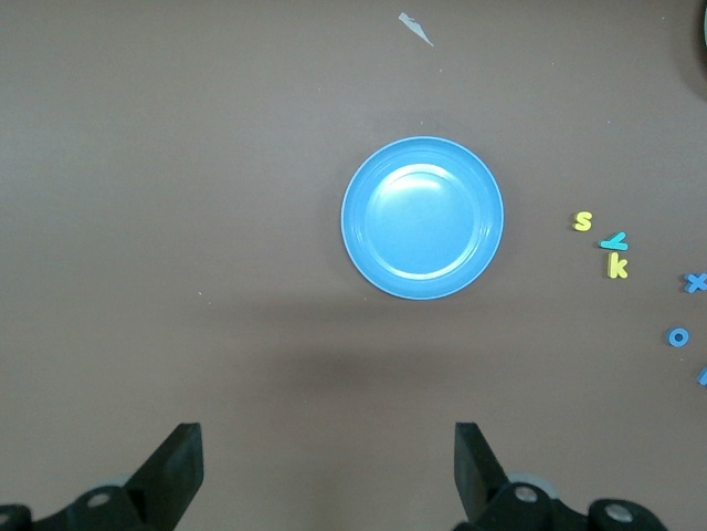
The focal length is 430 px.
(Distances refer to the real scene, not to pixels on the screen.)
range the point at <145, 99> to the point at <67, 43> ... 112 mm
the point at <115, 206> z distance from camera ... 547 mm
distance the point at <178, 313> to the point at <115, 206> ... 159 mm
